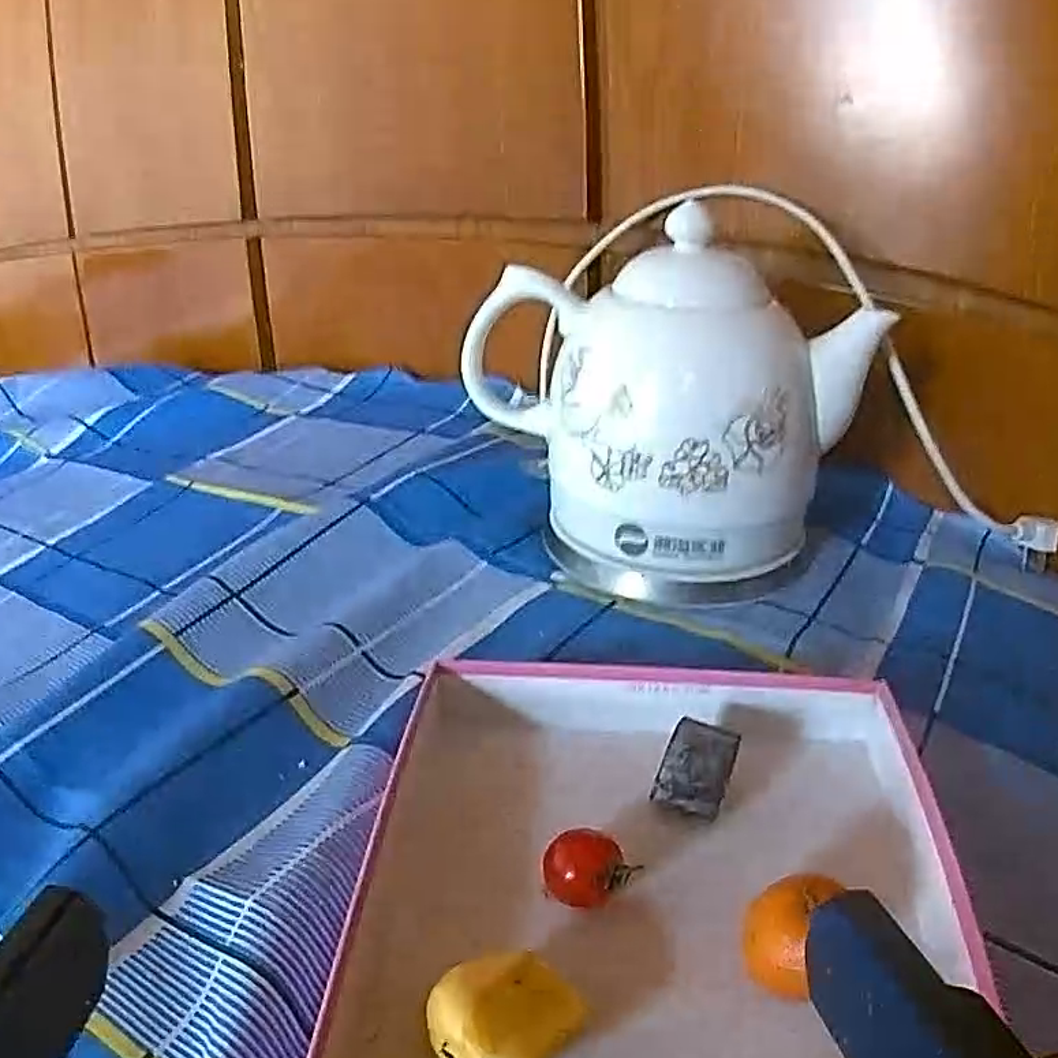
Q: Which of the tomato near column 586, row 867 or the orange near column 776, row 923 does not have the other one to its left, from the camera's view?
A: The tomato
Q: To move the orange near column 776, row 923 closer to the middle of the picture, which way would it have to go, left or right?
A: Left
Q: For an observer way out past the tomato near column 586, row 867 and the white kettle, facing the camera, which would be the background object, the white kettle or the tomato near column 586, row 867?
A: The tomato
